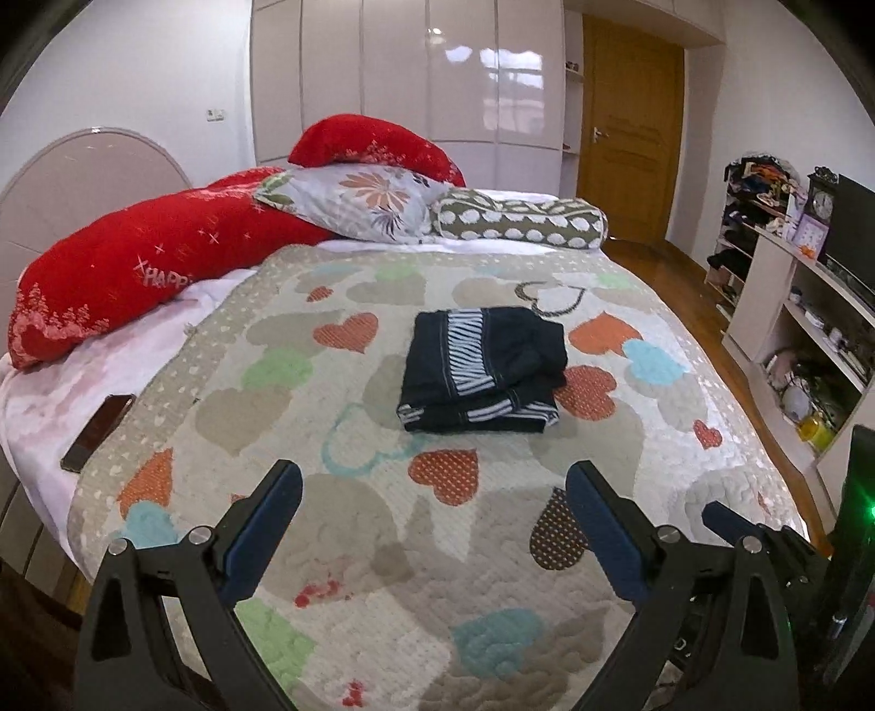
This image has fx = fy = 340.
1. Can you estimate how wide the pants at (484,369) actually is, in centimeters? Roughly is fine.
15 cm
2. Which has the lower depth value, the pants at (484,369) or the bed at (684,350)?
the pants
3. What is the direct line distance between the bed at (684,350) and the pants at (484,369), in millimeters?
321 mm
